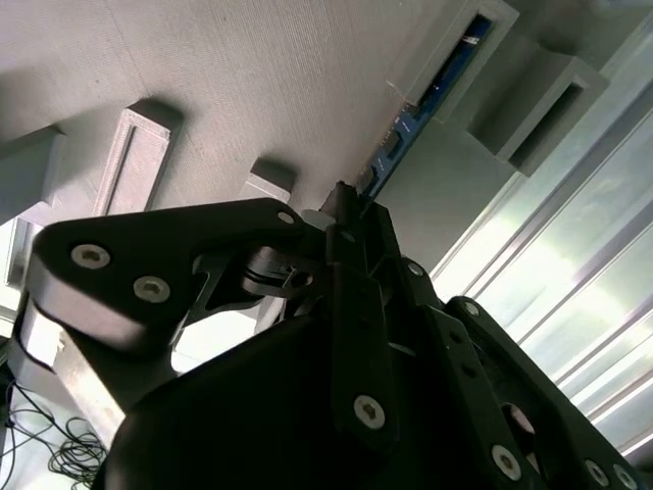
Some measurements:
Work out how far pixel x=457, y=224 is from the camera's viewpoint. I need it in inches. No need to be exact. Format: JSON
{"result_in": 7}
Which has the larger distance to the camera, pixel x=234, y=97 or pixel x=441, y=84? Format: JSON
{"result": "pixel x=234, y=97"}
Please give distance of pixel x=234, y=97 from pixel x=457, y=224. I need it in inches. No need to be exact. Format: JSON
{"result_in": 4}
What's the range from the camera to pixel x=550, y=75, in inches? No need to be exact. Format: JSON
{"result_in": 5}
